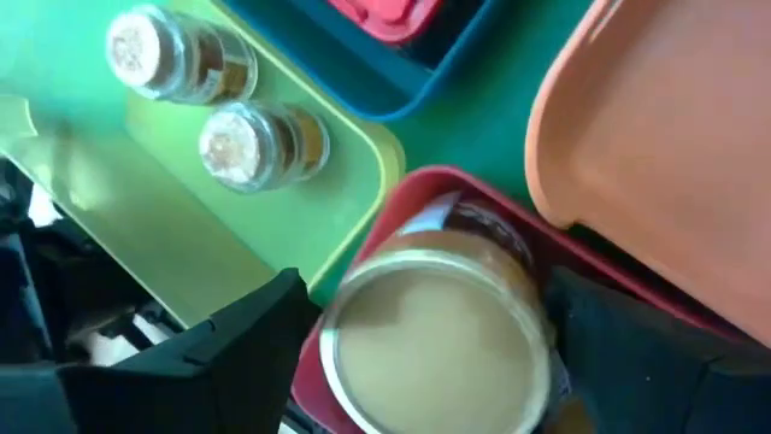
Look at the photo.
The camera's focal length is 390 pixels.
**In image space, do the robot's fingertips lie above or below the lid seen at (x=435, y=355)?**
above

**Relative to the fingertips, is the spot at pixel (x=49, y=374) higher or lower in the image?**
lower

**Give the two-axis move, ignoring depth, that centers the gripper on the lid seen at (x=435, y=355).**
0.002 m to the right; 0.011 m down

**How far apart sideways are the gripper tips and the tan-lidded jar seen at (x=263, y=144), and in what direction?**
0.064 m to the left

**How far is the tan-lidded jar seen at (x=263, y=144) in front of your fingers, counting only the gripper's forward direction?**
0.071 m

